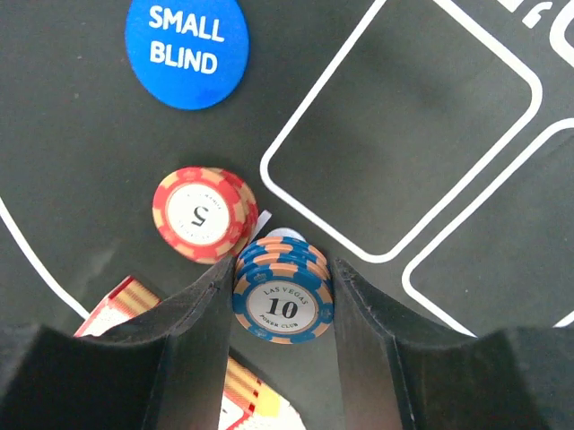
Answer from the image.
Say which is more distant from the camera: the surface at x=464, y=304 or the surface at x=32, y=403.
1: the surface at x=32, y=403
2: the surface at x=464, y=304
2
Give the depth of the surface at x=213, y=227 relative to the camera.
1: 2.7 in
2: 5.8 in
3: 12.7 in
2
Give me the range from the camera to the surface at x=14, y=228.
1: 7.0 in
2: 14.2 in
1
Distance from camera to the surface at x=421, y=149: does it exceed 4 in?
1: Yes
2: No
1
how far the surface at x=385, y=238 from the surface at x=421, y=149
1: 2.9 in
2: 1.6 in
2
Next, the distance between the surface at x=14, y=228 and the surface at x=213, y=227.
1: 2.7 in
2: 4.5 in
2
How far does the camera sit from the surface at x=419, y=17?
1: 4.9 in
2: 1.2 in
3: 2.4 in
1
depth of the surface at x=385, y=238
1: 11.4 in
2: 6.0 in
3: 3.2 in
4: 1.7 in
2
